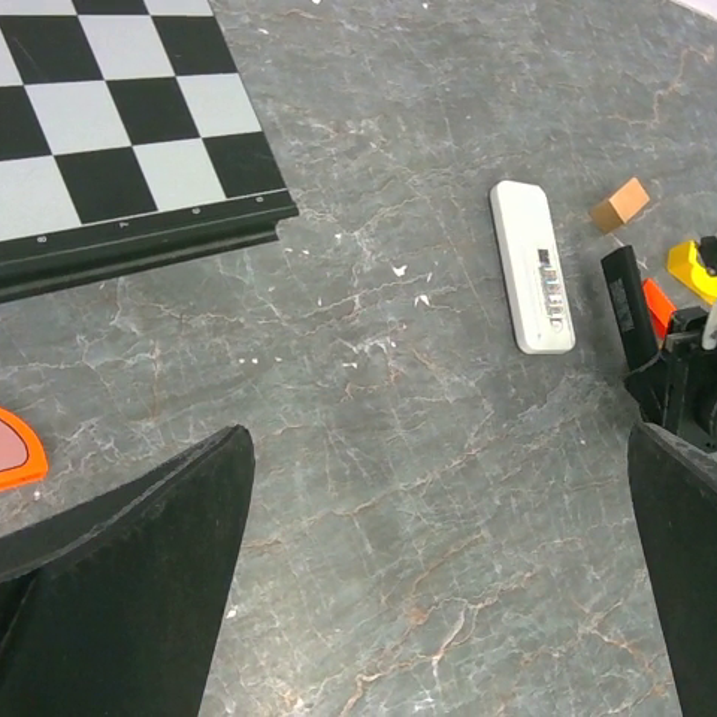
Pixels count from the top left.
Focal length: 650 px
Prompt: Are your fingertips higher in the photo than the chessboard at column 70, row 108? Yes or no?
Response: No.

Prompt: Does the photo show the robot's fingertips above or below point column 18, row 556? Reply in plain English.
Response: In the photo, the robot's fingertips are above point column 18, row 556.

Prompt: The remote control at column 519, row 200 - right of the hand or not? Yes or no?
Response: Yes

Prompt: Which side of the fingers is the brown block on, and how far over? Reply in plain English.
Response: 0.147 metres right.

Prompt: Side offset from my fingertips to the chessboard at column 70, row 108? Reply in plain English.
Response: Close to 0.175 metres left.

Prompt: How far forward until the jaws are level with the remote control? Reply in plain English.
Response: The remote control is 0.314 metres ahead.

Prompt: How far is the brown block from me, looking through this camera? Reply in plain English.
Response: Its depth is about 0.532 metres.

